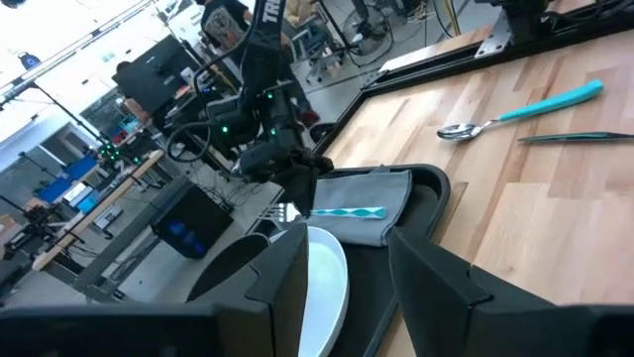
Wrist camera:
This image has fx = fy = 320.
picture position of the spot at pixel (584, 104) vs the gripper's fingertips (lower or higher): higher
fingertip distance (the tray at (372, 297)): 27.8 centimeters
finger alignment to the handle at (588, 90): 30.5 centimeters to the right and 2.8 centimeters up
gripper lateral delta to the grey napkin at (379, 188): 7.4 centimeters to the right
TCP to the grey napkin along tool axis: 33.1 centimeters
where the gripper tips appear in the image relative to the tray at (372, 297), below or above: above
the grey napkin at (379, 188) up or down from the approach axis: down
